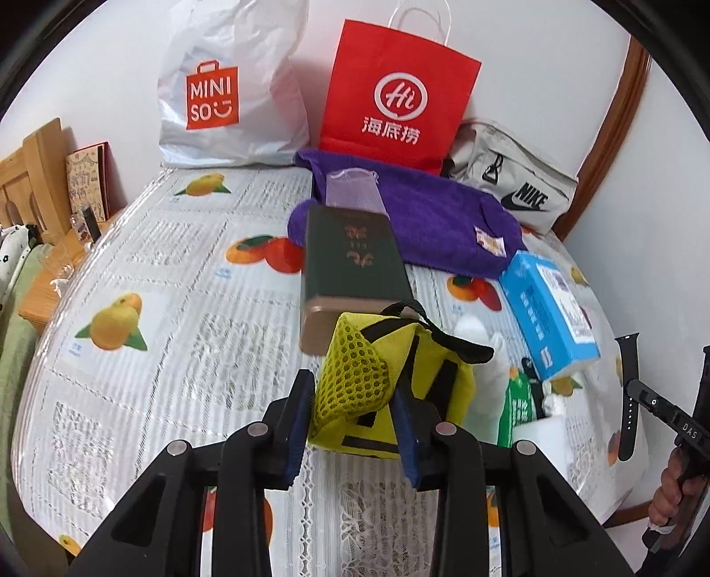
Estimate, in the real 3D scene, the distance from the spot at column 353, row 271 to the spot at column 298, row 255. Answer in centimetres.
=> Around 10.5 centimetres.
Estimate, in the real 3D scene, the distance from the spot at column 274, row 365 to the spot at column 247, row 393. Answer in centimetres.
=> Around 3.1 centimetres.
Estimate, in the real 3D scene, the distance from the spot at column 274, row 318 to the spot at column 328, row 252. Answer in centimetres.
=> Around 7.4 centimetres.
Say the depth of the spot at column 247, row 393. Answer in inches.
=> Its depth is about 7.1 inches.
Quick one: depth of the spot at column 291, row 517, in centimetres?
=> Roughly 13.6 centimetres from the viewpoint.
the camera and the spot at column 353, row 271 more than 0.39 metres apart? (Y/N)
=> N
